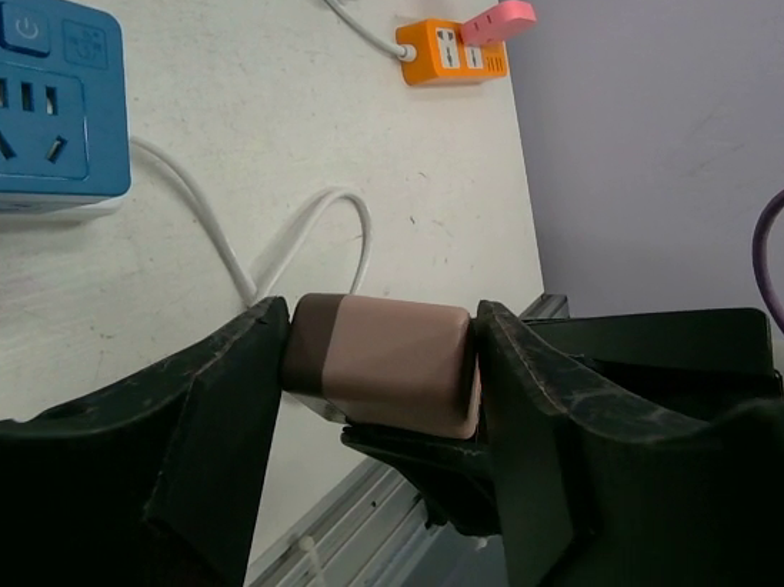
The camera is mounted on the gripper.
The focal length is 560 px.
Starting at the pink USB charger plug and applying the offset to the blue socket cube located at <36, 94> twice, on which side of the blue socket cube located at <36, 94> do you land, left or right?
Left.
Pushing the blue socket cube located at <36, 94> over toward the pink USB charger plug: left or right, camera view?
Right.
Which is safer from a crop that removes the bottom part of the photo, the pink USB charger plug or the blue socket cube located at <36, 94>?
The blue socket cube.
